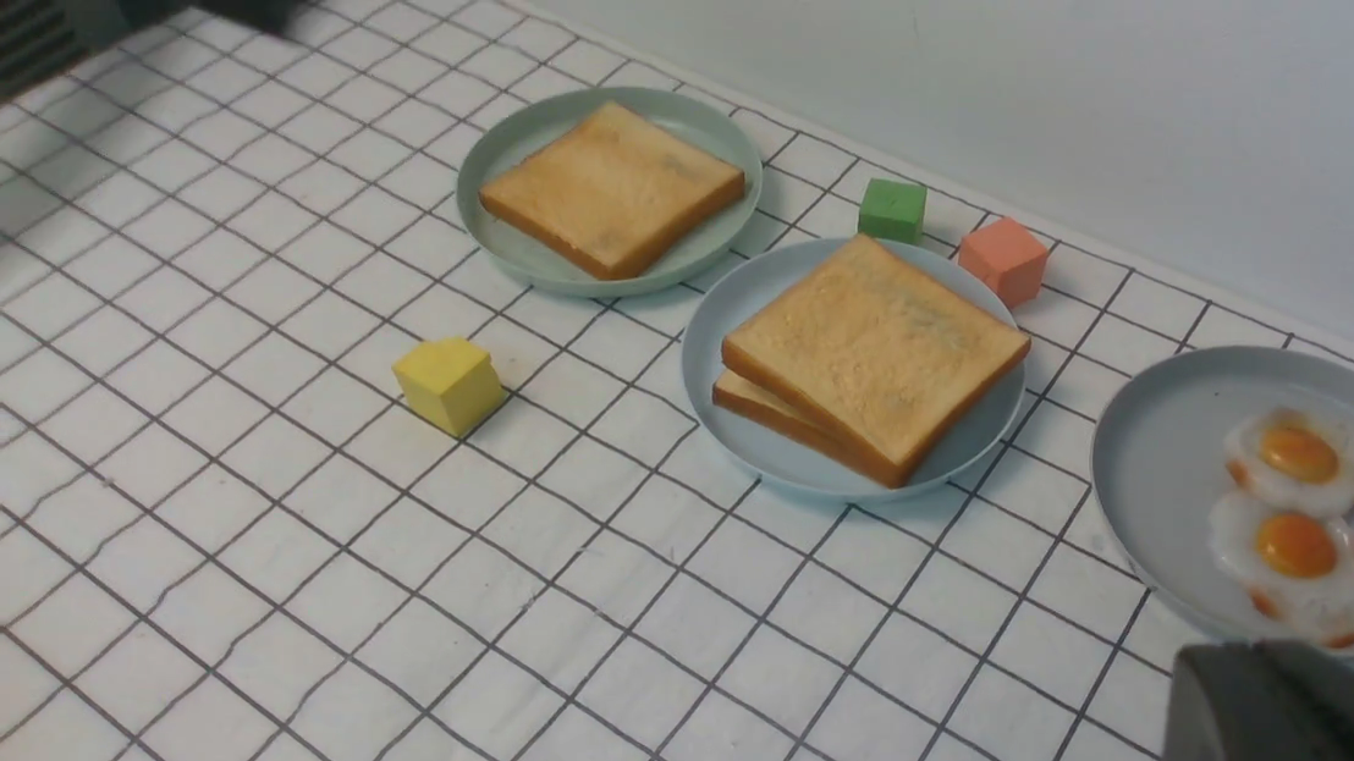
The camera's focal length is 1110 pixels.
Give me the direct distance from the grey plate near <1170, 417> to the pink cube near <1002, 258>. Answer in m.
0.129 meters
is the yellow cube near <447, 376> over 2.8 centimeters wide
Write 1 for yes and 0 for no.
1
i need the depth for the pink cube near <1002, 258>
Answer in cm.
63.3 centimeters
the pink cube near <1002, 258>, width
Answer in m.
0.050 meters
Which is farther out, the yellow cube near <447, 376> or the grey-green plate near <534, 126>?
the grey-green plate
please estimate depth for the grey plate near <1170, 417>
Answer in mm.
600 millimeters
